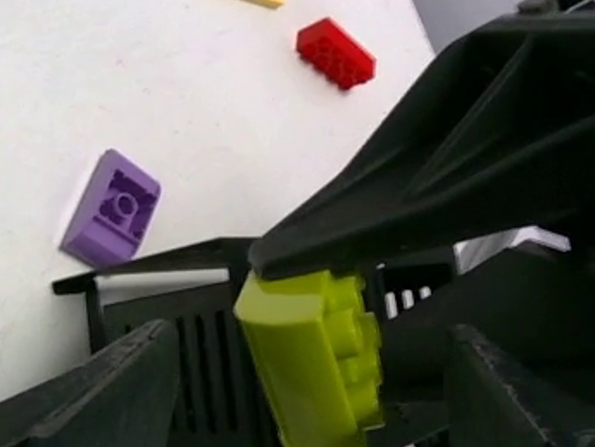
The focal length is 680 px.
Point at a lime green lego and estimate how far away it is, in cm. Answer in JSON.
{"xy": [313, 337], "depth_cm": 12.3}
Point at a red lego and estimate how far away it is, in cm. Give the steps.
Position in the image: (323, 44)
Endpoints: (305, 27), (365, 82)
Apparent size = √((365 − 305)² + (82 − 27)²) = 81 px
Actual size ≈ 6.7 cm
Depth = focal length × actual size ÷ apparent size = 680 × 6.7 ÷ 81 = 56.2 cm
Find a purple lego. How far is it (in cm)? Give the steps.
Position in the image: (121, 199)
Endpoints: (81, 198), (146, 227)
Apparent size = √((146 − 81)² + (227 − 198)²) = 71 px
Actual size ≈ 3.7 cm
Depth = focal length × actual size ÷ apparent size = 680 × 3.7 ÷ 71 = 35.4 cm
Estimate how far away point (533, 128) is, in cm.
14.6
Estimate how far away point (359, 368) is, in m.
0.132
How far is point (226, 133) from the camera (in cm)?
46.0
